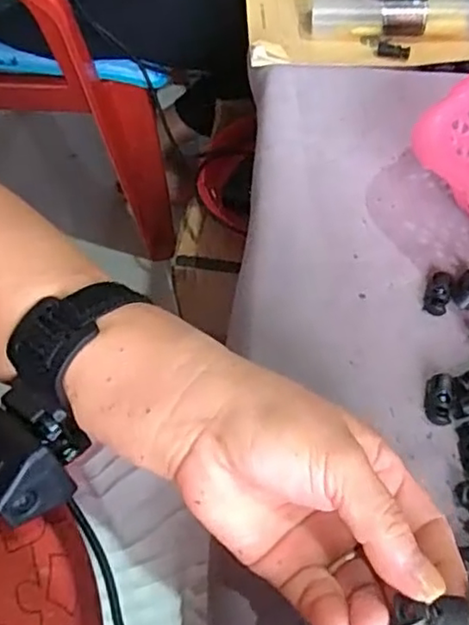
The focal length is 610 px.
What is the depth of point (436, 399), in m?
0.336
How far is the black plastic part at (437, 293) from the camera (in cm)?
38.1
